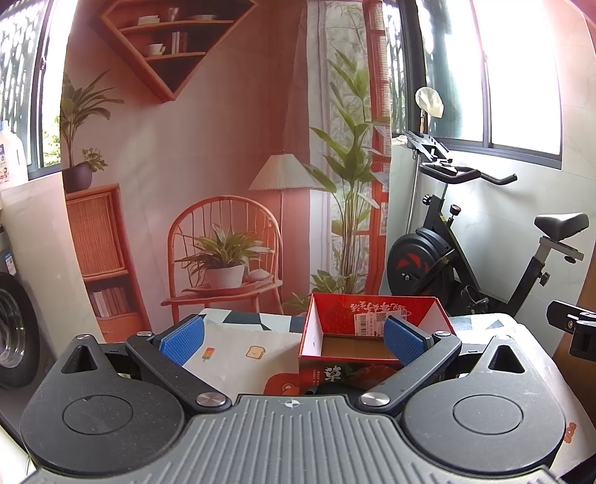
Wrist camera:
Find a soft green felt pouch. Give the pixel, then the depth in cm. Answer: This image doesn't seem to have a soft green felt pouch in it.
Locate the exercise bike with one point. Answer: (420, 264)
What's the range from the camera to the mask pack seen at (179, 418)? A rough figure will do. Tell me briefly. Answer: I can't tell, because I don't see any mask pack.
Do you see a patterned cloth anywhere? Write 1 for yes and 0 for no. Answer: 1
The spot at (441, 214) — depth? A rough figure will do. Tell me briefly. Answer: Its depth is about 120 cm.
